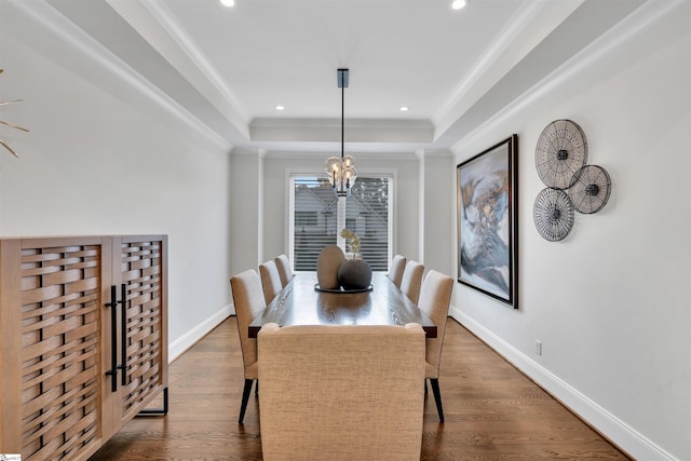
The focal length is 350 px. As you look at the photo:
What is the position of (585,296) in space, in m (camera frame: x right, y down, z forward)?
(1.62, 0.44, 2.38)

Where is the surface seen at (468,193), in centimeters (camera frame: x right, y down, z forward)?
(153, -46, 443)

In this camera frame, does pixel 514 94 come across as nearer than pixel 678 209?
No

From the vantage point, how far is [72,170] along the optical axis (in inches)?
84.8

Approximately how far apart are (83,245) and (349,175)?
7.06 ft

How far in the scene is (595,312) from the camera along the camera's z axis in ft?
7.50

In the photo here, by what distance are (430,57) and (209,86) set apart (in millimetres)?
1931

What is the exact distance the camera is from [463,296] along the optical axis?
184 inches

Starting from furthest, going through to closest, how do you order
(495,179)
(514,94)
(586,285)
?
(495,179)
(514,94)
(586,285)

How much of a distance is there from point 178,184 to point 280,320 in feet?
7.30

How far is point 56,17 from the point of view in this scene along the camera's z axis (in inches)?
74.1

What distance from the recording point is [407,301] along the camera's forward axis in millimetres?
2500

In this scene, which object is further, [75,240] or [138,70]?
[138,70]

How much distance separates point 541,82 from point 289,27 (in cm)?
196

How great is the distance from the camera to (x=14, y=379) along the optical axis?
125 cm

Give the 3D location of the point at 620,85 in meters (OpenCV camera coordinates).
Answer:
(1.62, -0.85, 2.09)

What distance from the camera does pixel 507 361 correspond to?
336 cm

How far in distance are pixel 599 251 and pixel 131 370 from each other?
9.55ft

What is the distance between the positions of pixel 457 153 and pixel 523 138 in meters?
1.76

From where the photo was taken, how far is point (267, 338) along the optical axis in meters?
1.22

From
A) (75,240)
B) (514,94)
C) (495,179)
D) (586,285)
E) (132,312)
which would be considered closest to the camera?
(75,240)

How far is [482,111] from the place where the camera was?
3.43m
